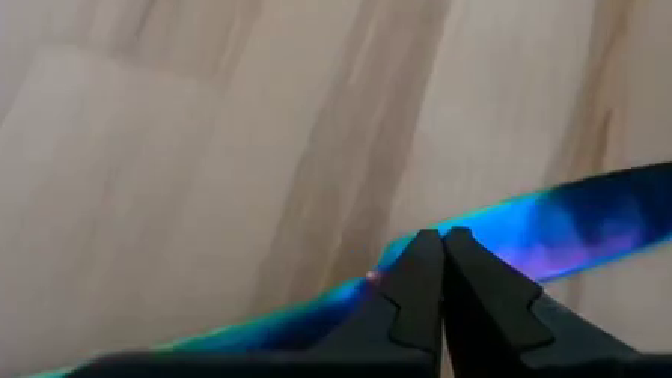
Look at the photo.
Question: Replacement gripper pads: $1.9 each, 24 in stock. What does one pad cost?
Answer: One replacement gripper pad costs $1.9.

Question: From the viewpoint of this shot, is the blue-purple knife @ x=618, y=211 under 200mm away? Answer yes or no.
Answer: Yes.

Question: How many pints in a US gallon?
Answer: 8 pints

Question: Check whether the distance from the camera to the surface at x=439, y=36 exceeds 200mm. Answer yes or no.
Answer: No.

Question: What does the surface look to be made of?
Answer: It looks like wood or a wood-effect laminate.

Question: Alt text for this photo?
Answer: Black gripper fingers at a long, shiny, multicolored object above a wood-look surface.

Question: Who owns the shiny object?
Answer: I can't tell from the photo who owns it.

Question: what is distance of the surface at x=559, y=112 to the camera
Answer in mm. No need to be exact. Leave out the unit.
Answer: 116

